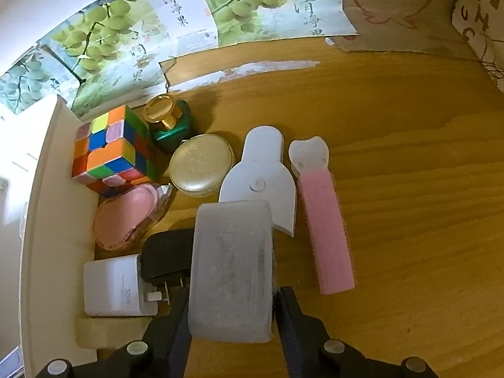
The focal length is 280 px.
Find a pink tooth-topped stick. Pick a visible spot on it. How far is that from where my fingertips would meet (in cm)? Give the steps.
Where the fingertips would meet: at (239, 299), depth ≈ 12.9 cm
Pink tooth-topped stick: at (322, 216), depth ≈ 17.4 cm
Ahead = object depth - fingertip depth = 17.4 - 12.9 = 4.5 cm
Right of the fingertips ≈ 5.4 cm
Down from the fingertips ≈ -4.1 cm
Distance = sqrt(ahead^2 + right^2 + down^2) = sqrt(4.5^2 + 5.4^2 + (-4.1)^2) = 8.1 cm
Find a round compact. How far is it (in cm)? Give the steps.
Pixel: (201, 164)
Edge pixels: (182, 193), (218, 136)
Size in pixels = sqrt((218 - 182)^2 + (193 - 136)^2) = 67 px
Real size ≈ 5.5 cm
Depth = focal length * real size / size in pixels = 280 * 5.5 / 67 = 23.0 cm
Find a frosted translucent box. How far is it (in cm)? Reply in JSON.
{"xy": [232, 270], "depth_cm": 10.3}
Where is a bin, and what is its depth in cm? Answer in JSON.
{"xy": [8, 220], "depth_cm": 28.6}
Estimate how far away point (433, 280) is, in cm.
16.4
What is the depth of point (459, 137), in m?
0.18
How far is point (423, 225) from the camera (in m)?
0.18
